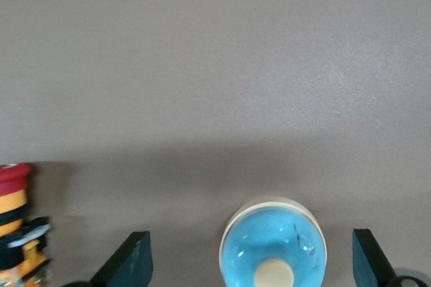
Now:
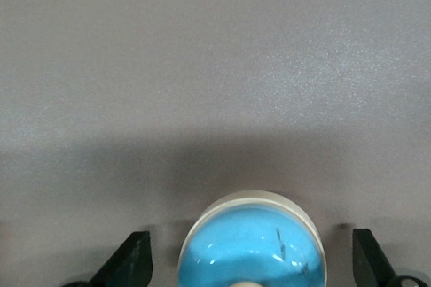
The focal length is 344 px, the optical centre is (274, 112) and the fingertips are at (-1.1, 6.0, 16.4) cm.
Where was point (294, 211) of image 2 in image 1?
[303, 211]
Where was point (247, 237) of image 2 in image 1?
[272, 230]
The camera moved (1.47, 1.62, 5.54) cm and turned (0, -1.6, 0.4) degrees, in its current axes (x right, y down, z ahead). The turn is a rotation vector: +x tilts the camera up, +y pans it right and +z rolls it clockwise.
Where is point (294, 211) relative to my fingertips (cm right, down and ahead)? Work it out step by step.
Match in image 1: (303, 211)
Lens distortion: small
Corrected for the turn = (303, 211) rotated by (0, 1.6, -0.4) degrees = (313, 211)
Shift in x = 313 − 294 = 19 px
Pixels from centre = 313 − 274 = 39 px
Depth = (focal length × move right − pixels from centre × move ahead) / shift = (344 × 1.47 − 39 × 5.54) / 19 = (505.68 − 216.06) / 19 = 289.62 / 19 = 15.2 cm
Right of the camera = (x − centre x) × depth / focal length = (294 − 274) × 15.2 / 344 = 0.9 cm
Down from the camera = (y − centre y) × depth / focal length = (211 − 112) × 15.2 / 344 = 4.4 cm
From the fingertips = (right, down, depth) − fingertips = (0.9, 4.4, 15.2) − (-1.1, 6.0, 16.4) = (2.0, -1.6, -1.2) cm
Would closing now pinch that exact spot? maybe
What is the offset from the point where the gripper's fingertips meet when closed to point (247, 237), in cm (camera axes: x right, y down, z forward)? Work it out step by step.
Match in image 1: (272, 230)
Lens distortion: small
Corrected for the turn = (272, 230) rotated by (0, 1.6, -0.4) degrees = (282, 230)
Shift in x = 282 − 247 = 35 px
Pixels from centre = 282 − 274 = 8 px
Depth = (focal length × move right − pixels from centre × move ahead) / shift = (344 × 1.47 − 8 × 5.54) / 35 = (505.68 − 44.32) / 35 = 461.36 / 35 = 13.2 cm
Right of the camera = (x − centre x) × depth / focal length = (247 − 274) × 13.2 / 344 = -1.0 cm
Down from the camera = (y − centre y) × depth / focal length = (237 − 112) × 13.2 / 344 = 4.8 cm
From the fingertips = (right, down, depth) − fingertips = (-1.0, 4.8, 13.2) − (-1.1, 6.0, 16.4) = (0.1, -1.2, -3.2) cm
Would closing now pinch that exact spot? maybe
